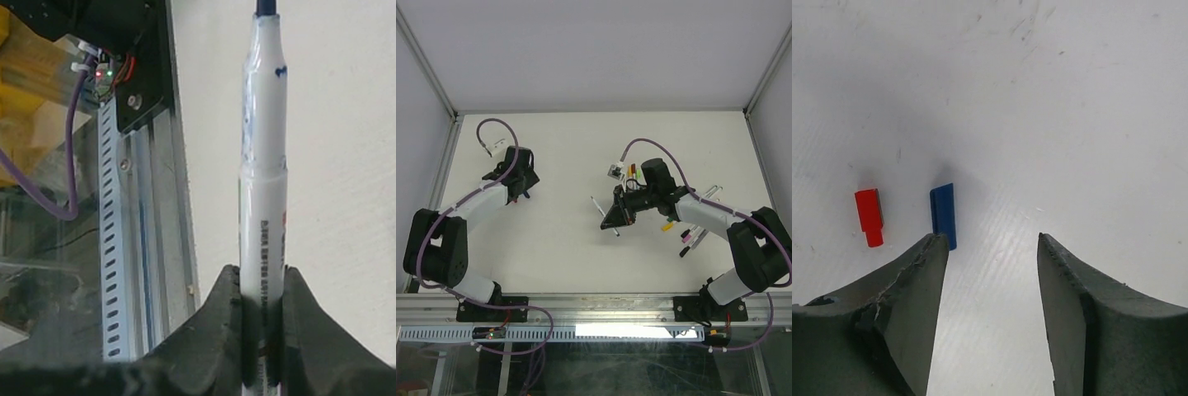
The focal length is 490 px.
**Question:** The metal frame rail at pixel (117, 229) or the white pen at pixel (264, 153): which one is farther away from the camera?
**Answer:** I think the metal frame rail.

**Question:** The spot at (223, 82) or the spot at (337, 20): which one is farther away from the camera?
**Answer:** I think the spot at (223, 82).

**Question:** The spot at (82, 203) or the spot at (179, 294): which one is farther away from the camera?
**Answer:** I think the spot at (82, 203).

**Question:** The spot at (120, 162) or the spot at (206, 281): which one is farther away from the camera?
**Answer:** I think the spot at (120, 162).

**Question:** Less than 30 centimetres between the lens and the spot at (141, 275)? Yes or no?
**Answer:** no

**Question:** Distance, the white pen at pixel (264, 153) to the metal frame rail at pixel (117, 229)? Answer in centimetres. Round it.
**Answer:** approx 35 centimetres

